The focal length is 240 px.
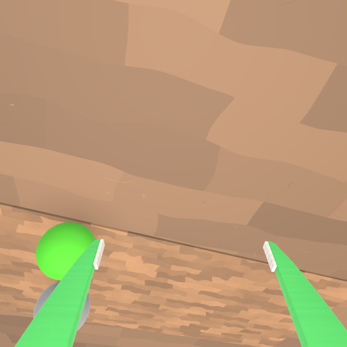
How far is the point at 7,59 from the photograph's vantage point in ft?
0.559

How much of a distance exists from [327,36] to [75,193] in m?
0.246

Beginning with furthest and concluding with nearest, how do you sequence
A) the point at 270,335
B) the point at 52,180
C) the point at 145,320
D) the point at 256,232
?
1. the point at 270,335
2. the point at 145,320
3. the point at 256,232
4. the point at 52,180

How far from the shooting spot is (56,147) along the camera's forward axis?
21.3 centimetres

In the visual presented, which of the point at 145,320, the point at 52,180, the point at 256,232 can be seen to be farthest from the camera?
the point at 145,320

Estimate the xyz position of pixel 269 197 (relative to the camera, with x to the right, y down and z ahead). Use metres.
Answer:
(0.098, 0.025, 0.247)

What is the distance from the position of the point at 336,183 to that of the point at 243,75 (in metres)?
0.148

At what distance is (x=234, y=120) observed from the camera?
19.7cm

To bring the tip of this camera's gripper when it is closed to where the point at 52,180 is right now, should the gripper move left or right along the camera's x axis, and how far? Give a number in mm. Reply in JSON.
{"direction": "left", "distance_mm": 123}

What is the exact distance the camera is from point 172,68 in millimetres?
174

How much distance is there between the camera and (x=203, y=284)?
342mm

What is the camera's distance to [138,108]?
191 mm

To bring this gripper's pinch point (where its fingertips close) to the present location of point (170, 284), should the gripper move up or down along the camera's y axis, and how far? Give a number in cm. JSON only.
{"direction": "down", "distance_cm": 11.9}

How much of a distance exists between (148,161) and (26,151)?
0.357 ft

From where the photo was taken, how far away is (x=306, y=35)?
6.35 inches

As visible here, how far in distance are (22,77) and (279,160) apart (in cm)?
22.0

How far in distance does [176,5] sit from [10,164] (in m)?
0.196

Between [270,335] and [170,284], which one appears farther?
[270,335]

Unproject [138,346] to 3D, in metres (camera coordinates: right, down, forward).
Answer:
(-0.069, 0.346, 0.484)

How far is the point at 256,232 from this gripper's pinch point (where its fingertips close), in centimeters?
17.6

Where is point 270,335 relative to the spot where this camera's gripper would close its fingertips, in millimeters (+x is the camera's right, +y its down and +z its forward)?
(173, 262, 315)

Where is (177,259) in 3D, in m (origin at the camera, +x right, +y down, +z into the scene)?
(0.006, 0.109, 0.306)

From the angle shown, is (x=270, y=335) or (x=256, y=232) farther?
(x=270, y=335)

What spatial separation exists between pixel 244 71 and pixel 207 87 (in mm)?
28

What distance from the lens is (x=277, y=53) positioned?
0.168 m

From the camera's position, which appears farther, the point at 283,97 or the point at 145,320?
the point at 145,320

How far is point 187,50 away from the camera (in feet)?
0.547
